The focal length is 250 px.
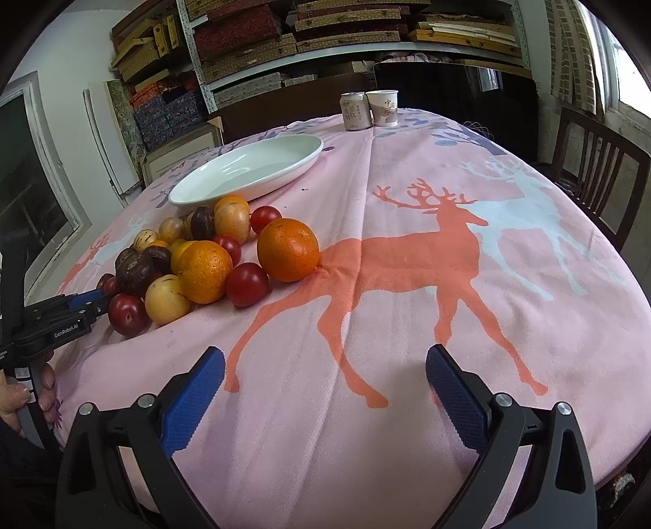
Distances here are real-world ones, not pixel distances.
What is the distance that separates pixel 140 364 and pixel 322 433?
5.71 inches

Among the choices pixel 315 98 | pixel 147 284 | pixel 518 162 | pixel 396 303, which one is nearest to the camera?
pixel 396 303

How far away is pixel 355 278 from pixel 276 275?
53 mm

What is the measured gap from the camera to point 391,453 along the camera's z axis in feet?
0.274

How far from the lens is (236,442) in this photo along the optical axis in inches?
3.79

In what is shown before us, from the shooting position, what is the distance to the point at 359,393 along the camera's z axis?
108mm

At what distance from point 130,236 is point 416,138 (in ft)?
1.758

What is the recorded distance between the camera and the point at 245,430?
10.1cm

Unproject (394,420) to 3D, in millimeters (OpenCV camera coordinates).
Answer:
(30, 63, 95)

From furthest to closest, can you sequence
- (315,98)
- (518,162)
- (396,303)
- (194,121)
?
(194,121) > (315,98) > (518,162) > (396,303)

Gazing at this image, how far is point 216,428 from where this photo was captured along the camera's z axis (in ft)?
0.337

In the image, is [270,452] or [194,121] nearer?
[270,452]

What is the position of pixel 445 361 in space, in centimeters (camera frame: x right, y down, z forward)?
(4.8, 3.4, 9.0)

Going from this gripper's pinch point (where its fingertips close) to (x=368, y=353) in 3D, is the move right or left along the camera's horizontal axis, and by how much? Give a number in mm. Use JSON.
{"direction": "right", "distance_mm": 20}

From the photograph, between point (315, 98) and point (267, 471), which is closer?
point (267, 471)

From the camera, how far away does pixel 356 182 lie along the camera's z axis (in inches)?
10.86

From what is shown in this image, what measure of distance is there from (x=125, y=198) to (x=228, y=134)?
2.616ft

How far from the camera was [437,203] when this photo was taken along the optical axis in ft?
0.708

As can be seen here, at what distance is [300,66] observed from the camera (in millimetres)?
1015

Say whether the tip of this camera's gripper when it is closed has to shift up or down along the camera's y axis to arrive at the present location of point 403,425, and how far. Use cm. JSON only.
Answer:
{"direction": "down", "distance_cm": 2.8}

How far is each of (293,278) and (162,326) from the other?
12.0 cm

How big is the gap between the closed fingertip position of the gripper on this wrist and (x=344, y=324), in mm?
17

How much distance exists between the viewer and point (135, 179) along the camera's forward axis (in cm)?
122.1

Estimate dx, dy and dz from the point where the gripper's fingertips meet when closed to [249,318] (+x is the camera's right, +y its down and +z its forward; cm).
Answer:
(-5.2, -0.9, 3.0)

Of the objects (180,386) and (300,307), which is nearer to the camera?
(180,386)

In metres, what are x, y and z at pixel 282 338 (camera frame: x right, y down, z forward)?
(-0.026, 0.035, 0.141)

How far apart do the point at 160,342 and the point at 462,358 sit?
7.85 inches
